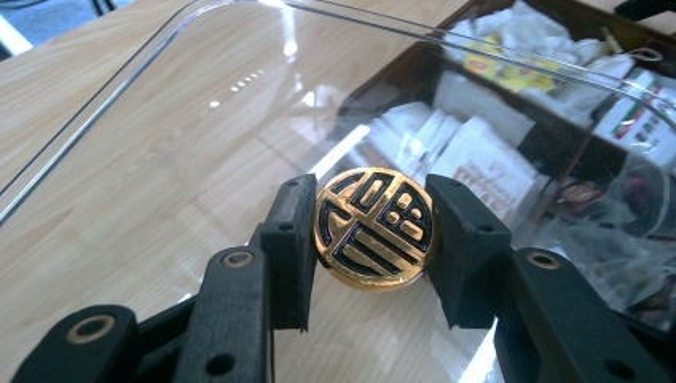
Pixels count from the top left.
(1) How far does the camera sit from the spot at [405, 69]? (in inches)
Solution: About 9.8 in from the camera.
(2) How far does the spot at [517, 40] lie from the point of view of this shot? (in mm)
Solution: I'd say 278 mm.
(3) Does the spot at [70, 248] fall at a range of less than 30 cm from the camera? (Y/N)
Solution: Y
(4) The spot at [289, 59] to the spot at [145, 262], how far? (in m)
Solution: Just about 0.216 m.
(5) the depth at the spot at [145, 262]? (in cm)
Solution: About 21.9 cm.
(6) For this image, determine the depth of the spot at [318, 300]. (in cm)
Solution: I'd say 20.9 cm.
